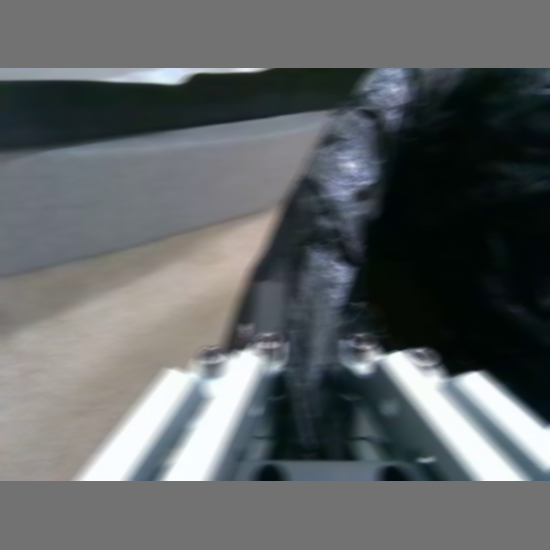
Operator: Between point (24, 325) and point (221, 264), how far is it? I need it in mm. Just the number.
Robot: 319
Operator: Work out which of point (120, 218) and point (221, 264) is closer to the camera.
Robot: point (120, 218)
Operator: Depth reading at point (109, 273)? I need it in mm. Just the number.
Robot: 478
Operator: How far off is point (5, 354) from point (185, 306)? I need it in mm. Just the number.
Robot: 240
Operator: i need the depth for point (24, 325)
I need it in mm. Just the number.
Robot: 389
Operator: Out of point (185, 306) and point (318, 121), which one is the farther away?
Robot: point (318, 121)
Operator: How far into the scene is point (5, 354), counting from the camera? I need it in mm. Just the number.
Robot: 363
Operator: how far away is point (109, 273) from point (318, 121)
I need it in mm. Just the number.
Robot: 549
